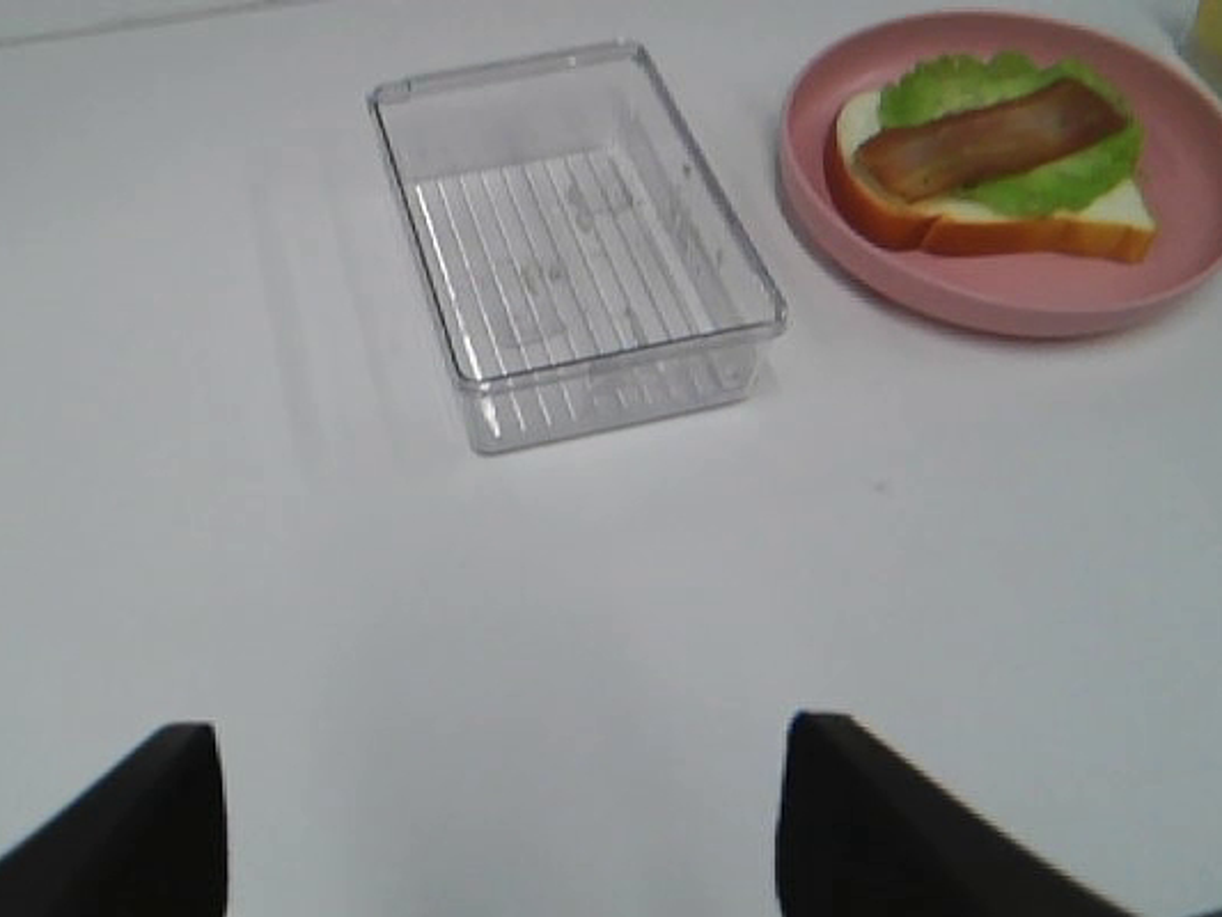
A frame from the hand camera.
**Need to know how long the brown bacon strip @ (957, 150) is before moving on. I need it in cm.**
12.2cm

